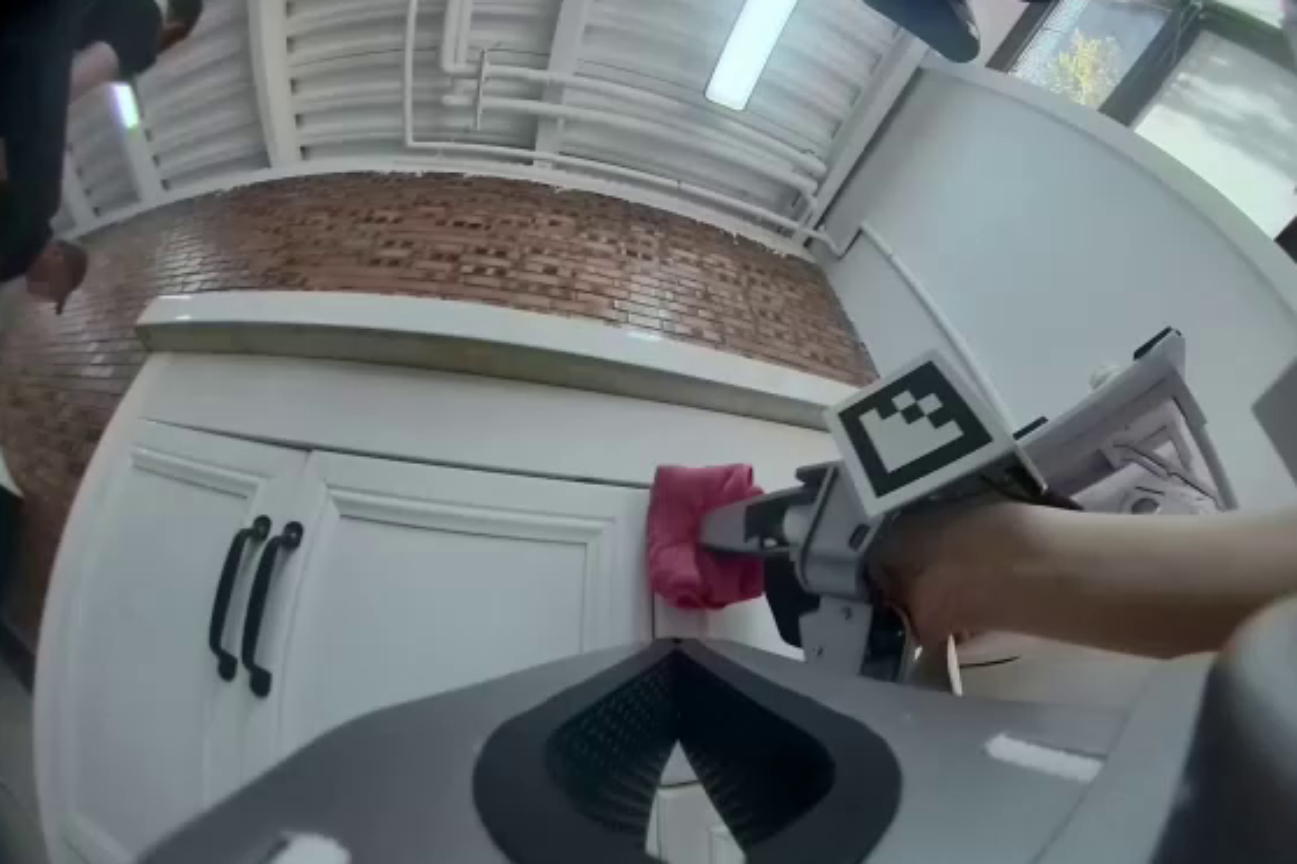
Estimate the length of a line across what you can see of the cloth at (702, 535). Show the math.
True size ≈ 9.9 cm
Edge pixels: (701, 467), (705, 609)
Size in the image = √((705 − 701)² + (609 − 467)²) = 142 px
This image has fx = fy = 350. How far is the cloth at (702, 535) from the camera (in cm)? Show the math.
Depth = focal length × true size ÷ size in the image = 350 × 9.9 ÷ 142 = 24.4 cm
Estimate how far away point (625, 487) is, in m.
0.28
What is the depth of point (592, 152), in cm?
153.8
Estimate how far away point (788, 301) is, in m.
1.56
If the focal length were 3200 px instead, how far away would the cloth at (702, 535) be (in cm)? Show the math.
Depth = focal length × true size ÷ size in the image = 3200 × 9.9 ÷ 142 = 223.1 cm
